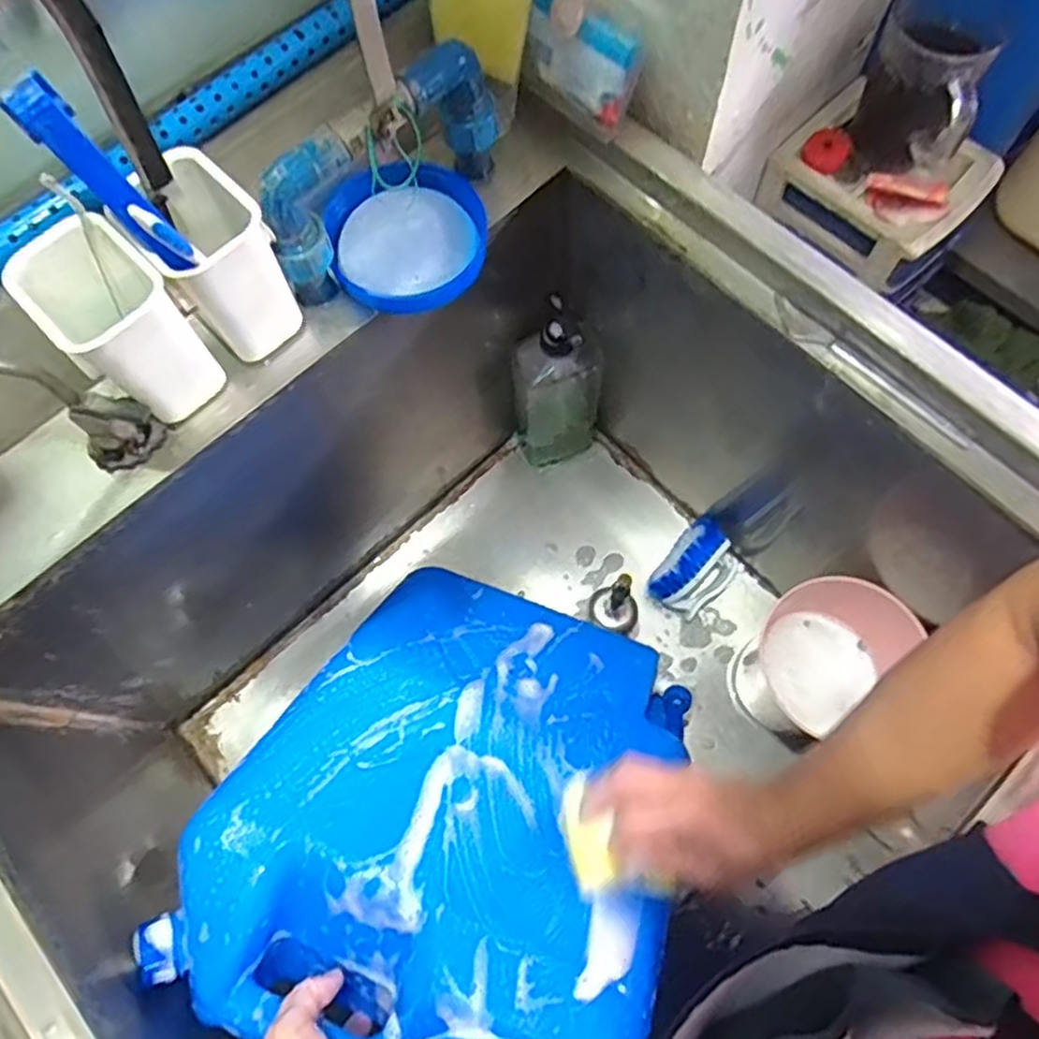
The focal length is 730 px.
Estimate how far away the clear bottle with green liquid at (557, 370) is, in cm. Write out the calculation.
Edge pixels: (550, 295), (565, 460)
True span across the view ~ 18.4 cm
Span in the image = sqrt((565 - 550)**2 + (460 - 295)**2) = 166 px
Depth = focal length * true span / span in the image = 730 * 18.4 / 166 = 80.9 cm
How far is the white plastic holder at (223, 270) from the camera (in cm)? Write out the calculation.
Edge pixels: (164, 158), (303, 323)
True span across the view ~ 14.7 cm
Span in the image = sqrt((303 - 164)**2 + (323 - 158)**2) = 216 px
Depth = focal length * true span / span in the image = 730 * 14.7 / 216 = 49.7 cm
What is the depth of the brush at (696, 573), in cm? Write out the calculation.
Edge pixels: (721, 527), (661, 607)
True span across the view ~ 11.5 cm
Span in the image = sqrt((721 - 661)**2 + (607 - 527)**2) = 100 px
Depth = focal length * true span / span in the image = 730 * 11.5 / 100 = 84.0 cm
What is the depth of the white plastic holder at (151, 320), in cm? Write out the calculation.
Edge pixels: (40, 235), (198, 410)
True span across the view ~ 15.6 cm
Span in the image = sqrt((198 - 40)**2 + (410 - 235)**2) = 236 px
Depth = focal length * true span / span in the image = 730 * 15.6 / 236 = 48.3 cm
